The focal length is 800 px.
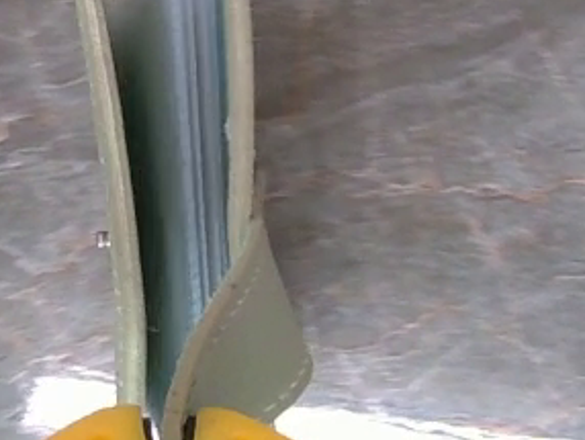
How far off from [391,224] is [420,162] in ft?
0.051

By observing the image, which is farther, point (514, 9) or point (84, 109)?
point (84, 109)

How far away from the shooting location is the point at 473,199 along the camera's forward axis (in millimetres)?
182

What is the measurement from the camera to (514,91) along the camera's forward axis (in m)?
0.176

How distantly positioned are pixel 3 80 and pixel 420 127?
10.5 centimetres

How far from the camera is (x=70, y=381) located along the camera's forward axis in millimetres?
213

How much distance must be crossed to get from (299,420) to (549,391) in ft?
0.188

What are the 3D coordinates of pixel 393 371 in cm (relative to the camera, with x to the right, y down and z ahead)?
(2.3, 3.5, 19.5)

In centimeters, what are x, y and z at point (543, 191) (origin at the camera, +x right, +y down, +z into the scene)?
(5.3, -0.7, 17.9)

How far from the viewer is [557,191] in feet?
0.587

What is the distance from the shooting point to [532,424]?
19.1cm

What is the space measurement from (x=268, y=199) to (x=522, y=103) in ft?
0.196

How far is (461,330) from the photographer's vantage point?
189 millimetres

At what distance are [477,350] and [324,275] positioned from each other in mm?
38

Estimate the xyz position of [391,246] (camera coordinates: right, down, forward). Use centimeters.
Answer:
(2.2, 0.6, 18.8)

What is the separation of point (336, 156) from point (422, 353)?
0.049m

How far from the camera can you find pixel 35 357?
21.4cm

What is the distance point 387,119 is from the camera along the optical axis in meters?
0.182

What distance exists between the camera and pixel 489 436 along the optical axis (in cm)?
19.4
